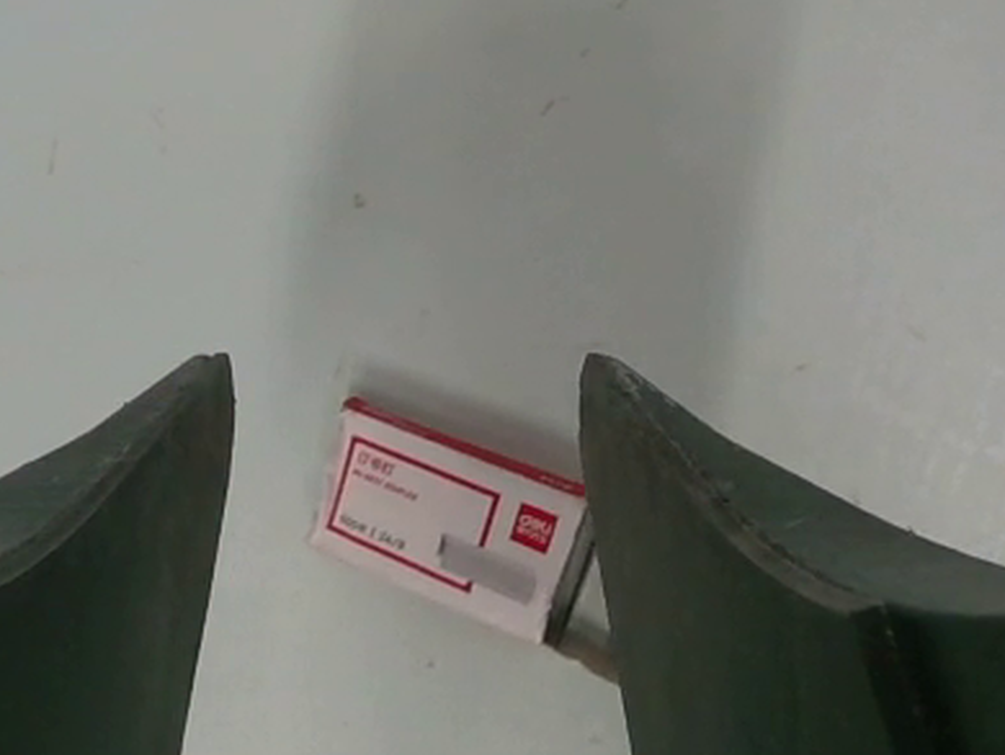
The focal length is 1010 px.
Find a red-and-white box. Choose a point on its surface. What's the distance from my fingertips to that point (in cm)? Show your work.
Where the fingertips would meet: at (403, 378), depth ≈ 14.9 cm
Red-and-white box: at (478, 529), depth ≈ 24.8 cm
Ahead = object depth - fingertip depth = 24.8 - 14.9 = 9.9 cm
Right of the fingertips ≈ 1.8 cm
Down from the fingertips ≈ 4.8 cm
Distance = √(ahead² + right² + down²) = √(9.9² + 1.8² + 4.8²) = 11.1 cm
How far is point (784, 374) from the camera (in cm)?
23.4
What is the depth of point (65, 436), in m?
0.308
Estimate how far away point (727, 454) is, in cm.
10.1
